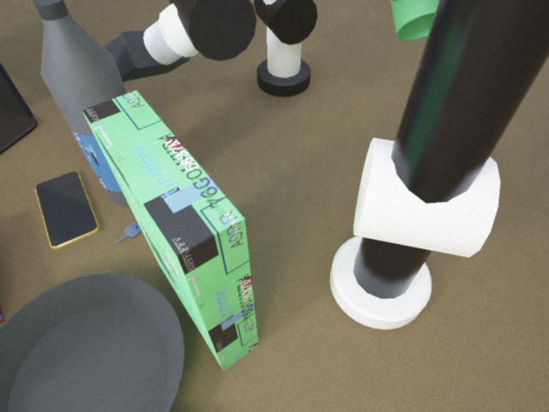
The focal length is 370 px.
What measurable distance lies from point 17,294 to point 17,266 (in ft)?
0.162

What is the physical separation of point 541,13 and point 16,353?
60.5 centimetres

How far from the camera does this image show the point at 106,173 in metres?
0.554

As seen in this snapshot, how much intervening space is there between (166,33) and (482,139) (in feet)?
1.416

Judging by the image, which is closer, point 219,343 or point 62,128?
point 219,343

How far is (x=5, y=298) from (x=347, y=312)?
1.569 ft

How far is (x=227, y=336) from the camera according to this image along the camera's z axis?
0.385m

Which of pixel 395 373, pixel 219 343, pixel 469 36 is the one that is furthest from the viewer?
pixel 395 373

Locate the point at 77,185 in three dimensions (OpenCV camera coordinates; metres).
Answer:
(-0.342, -0.035, 0.636)

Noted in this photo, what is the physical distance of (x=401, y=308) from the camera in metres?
0.469

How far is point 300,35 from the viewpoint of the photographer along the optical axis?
717 mm

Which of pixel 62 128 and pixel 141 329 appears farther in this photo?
pixel 62 128

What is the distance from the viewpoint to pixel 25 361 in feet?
1.504

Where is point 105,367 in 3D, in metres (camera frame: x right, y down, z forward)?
(-0.209, 0.201, 0.454)

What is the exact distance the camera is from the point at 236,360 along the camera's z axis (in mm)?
457

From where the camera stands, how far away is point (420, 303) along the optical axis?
18.62 inches

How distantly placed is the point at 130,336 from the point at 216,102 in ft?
1.679

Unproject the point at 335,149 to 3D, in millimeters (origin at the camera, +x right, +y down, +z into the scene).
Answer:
(118, -108, 704)

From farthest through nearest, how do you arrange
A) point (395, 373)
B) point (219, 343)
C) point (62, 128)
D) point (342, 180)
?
point (62, 128), point (342, 180), point (395, 373), point (219, 343)

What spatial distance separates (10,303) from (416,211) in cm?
54.4

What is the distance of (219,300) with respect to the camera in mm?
319

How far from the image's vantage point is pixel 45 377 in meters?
0.447
